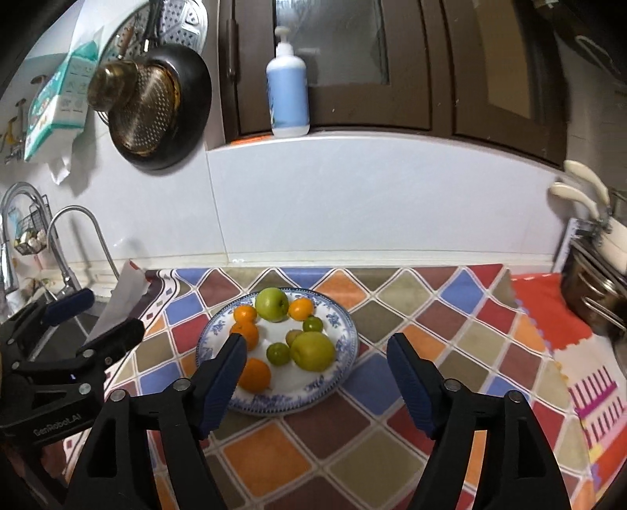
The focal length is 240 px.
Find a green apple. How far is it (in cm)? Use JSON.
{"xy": [270, 303], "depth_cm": 33.3}
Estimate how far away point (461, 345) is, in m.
0.286
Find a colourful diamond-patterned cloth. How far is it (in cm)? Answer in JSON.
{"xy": [353, 450], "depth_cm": 19.0}
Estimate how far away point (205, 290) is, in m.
0.423
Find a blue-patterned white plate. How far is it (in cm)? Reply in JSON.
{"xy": [294, 388], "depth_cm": 25.2}
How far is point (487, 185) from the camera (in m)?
0.317
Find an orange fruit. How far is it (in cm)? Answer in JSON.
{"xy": [255, 376], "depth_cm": 24.0}
